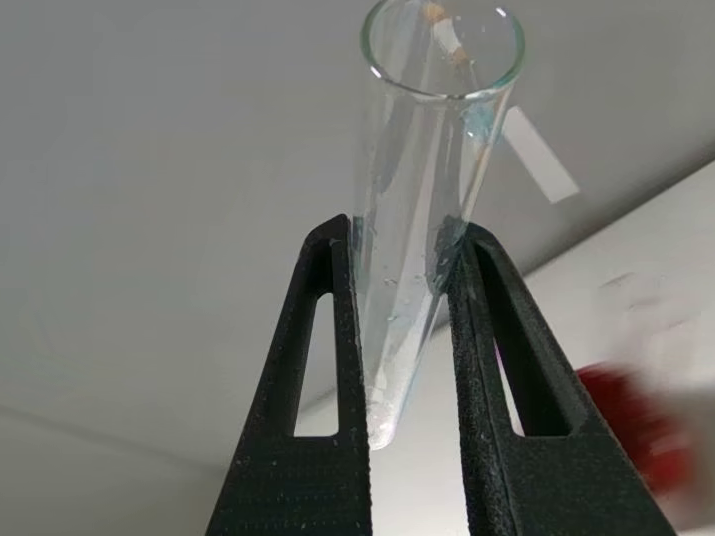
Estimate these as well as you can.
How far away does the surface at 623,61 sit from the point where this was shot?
The depth is 39.2cm.
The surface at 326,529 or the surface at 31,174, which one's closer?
Going with the surface at 326,529.
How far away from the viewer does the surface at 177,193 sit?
38.4cm, roughly.
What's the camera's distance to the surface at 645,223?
I'd estimate 48.0cm.
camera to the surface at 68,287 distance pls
41.6cm, roughly.
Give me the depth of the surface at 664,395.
42.2cm.
